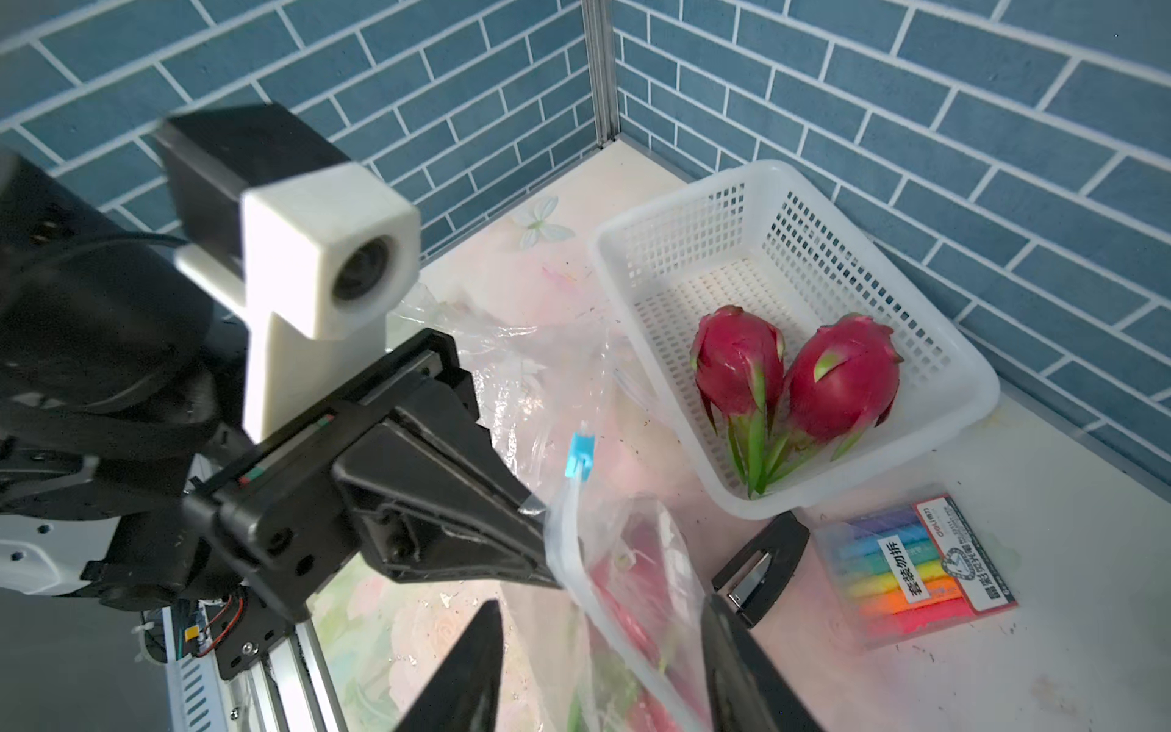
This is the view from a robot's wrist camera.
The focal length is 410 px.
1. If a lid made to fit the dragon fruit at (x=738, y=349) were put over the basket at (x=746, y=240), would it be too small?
yes
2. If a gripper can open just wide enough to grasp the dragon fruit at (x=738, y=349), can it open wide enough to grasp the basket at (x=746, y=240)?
no
